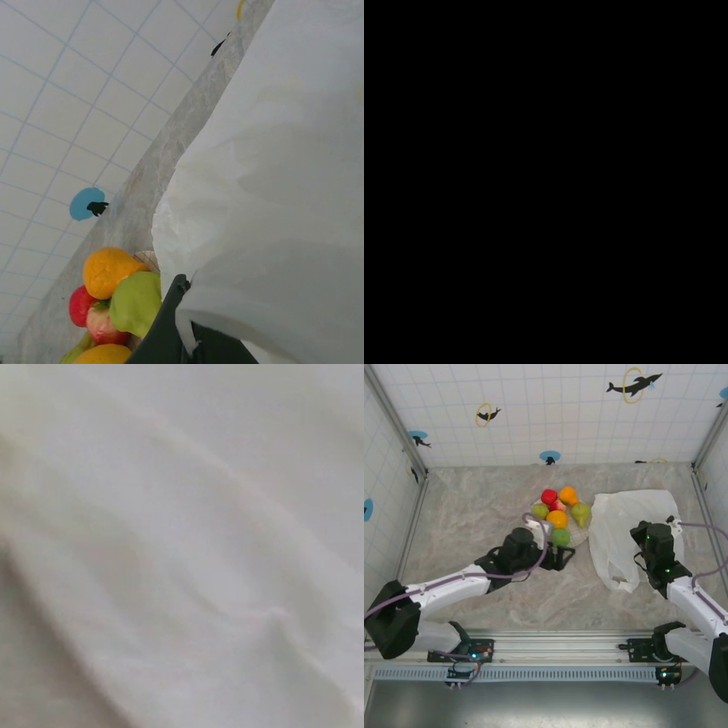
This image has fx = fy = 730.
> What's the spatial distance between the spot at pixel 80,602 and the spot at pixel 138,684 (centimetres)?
~4.0 cm
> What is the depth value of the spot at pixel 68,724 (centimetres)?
~27.7 cm
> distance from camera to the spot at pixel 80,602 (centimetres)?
~28.7 cm
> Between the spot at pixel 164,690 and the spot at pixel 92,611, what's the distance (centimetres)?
~4.2 cm
